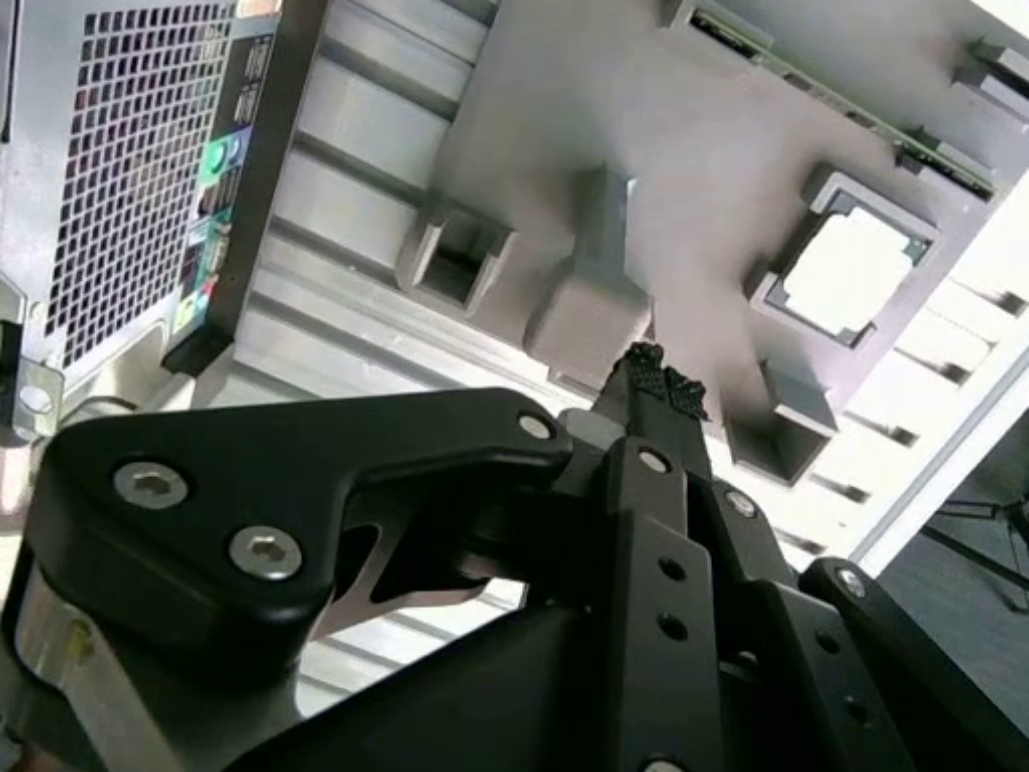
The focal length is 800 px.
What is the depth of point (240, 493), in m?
0.078
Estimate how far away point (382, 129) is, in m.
0.333
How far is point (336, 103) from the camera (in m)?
0.328
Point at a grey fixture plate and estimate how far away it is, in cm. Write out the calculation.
Position in the image: (587, 81)
Endpoints: (476, 70), (961, 249)
Apparent size = sqrt((961 - 476)^2 + (249 - 70)^2) = 517 px
Physical size ≈ 21.7 cm
Distance = focal length * physical size / apparent size = 800 * 21.7 / 517 = 33.6 cm
